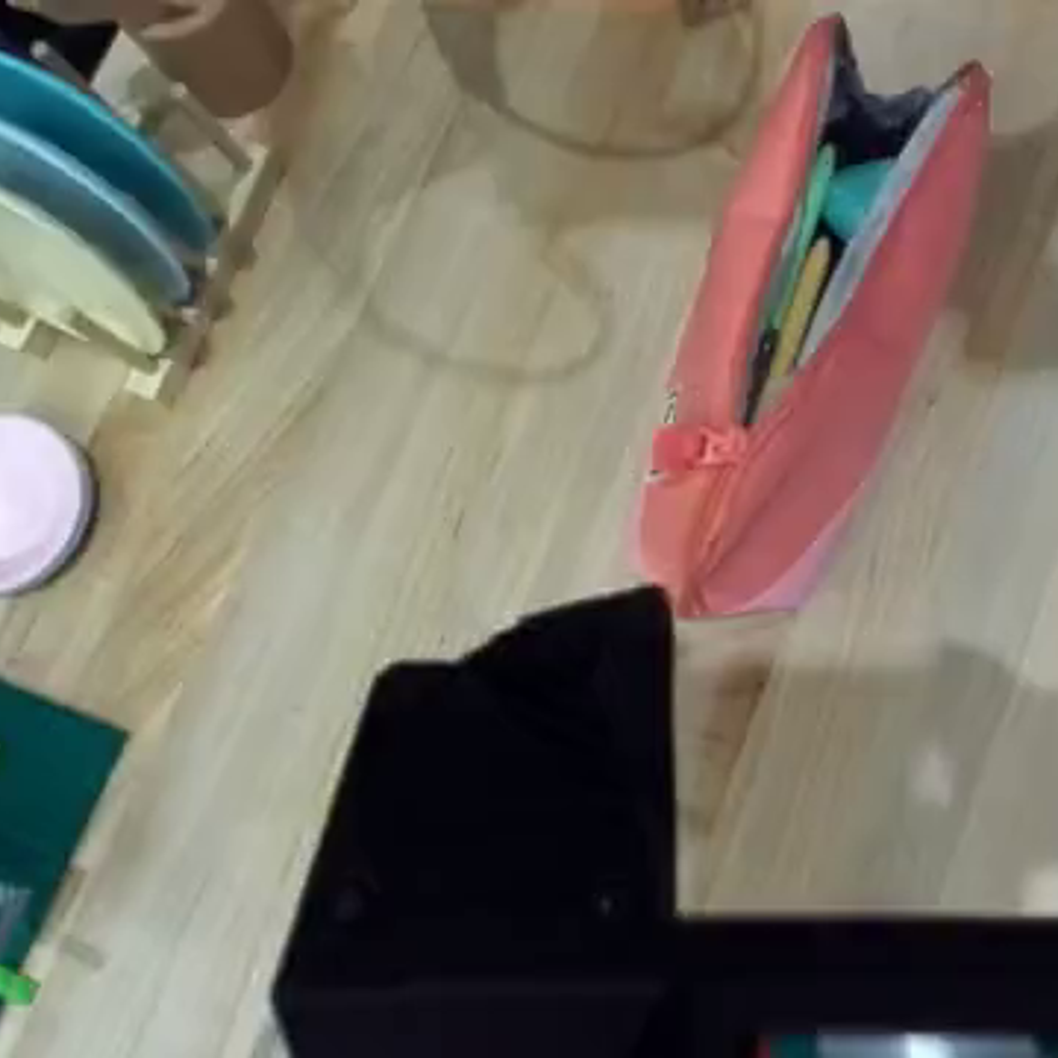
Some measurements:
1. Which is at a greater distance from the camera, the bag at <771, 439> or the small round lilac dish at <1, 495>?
Between the bag at <771, 439> and the small round lilac dish at <1, 495>, the more distant from the lens is the small round lilac dish.
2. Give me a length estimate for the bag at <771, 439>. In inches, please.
Tip to tip, the bag at <771, 439> measures about 9 in.
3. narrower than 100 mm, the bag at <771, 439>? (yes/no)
Yes
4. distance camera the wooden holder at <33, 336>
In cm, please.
The wooden holder at <33, 336> appears at a camera distance of 48 cm.
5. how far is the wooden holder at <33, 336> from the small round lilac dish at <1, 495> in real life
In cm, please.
The Euclidean distance from the small round lilac dish at <1, 495> to the wooden holder at <33, 336> measures 7 cm.
